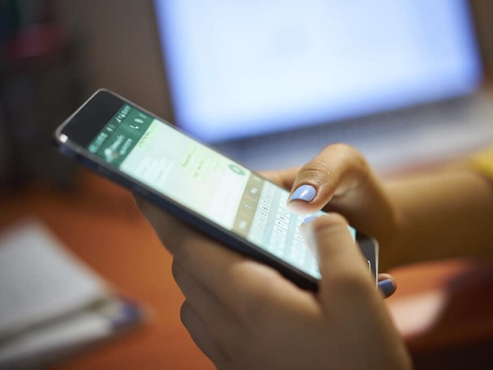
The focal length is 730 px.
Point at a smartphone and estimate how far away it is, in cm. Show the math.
Location: (195, 184)
Endpoints: (72, 114), (374, 277)
Size in pixels = √((374 − 72)² + (277 − 114)²) = 343 px
Actual size ≈ 14.0 cm
Distance = focal length × actual size ÷ size in pixels = 730 × 14.0 ÷ 343 = 29.8 cm
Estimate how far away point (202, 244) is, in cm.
28.7
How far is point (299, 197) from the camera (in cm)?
30.9
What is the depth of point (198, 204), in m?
0.292
